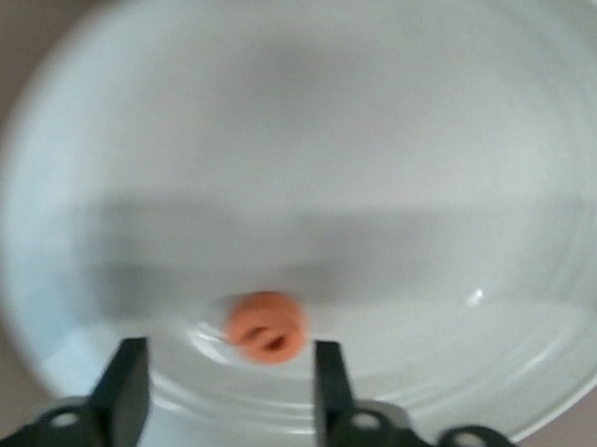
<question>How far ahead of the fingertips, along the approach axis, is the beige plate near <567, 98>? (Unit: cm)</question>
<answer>About 0.5 centimetres.</answer>
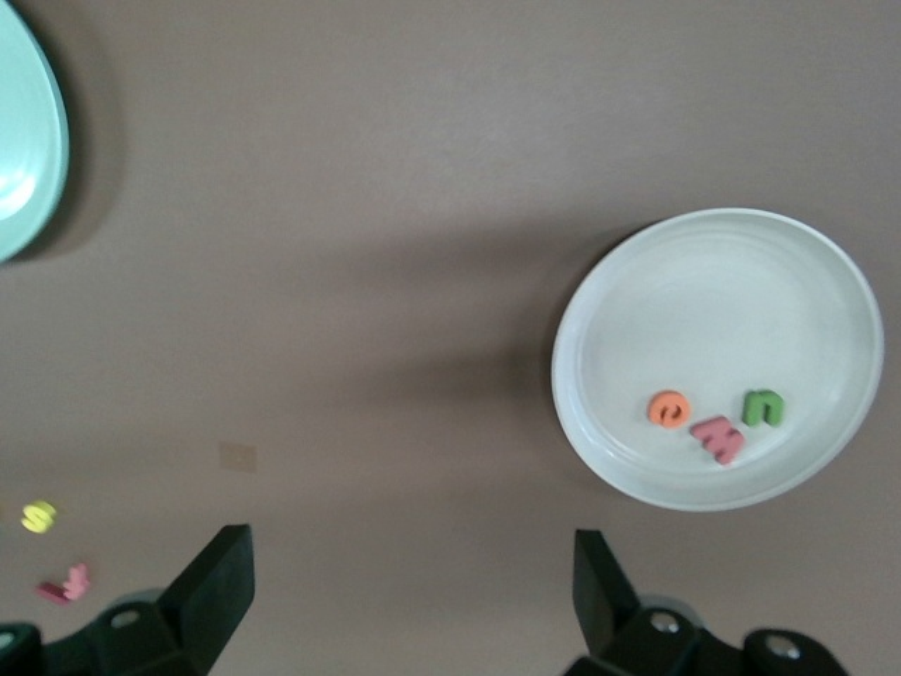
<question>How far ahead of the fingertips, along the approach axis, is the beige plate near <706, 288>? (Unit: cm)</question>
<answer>About 19.0 centimetres.</answer>
